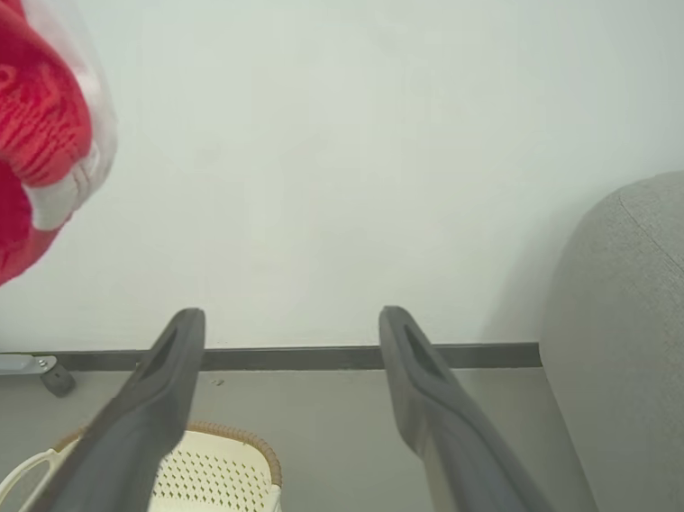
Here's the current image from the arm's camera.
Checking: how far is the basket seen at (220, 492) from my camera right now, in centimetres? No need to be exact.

Approx. 54 cm

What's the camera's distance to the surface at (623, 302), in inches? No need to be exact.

Approx. 15 in

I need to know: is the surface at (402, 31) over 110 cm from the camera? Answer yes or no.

No

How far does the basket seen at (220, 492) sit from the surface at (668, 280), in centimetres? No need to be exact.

Approx. 53 cm

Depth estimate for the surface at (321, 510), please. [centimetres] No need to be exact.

Approx. 54 cm

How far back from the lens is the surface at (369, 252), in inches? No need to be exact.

Approx. 25 in

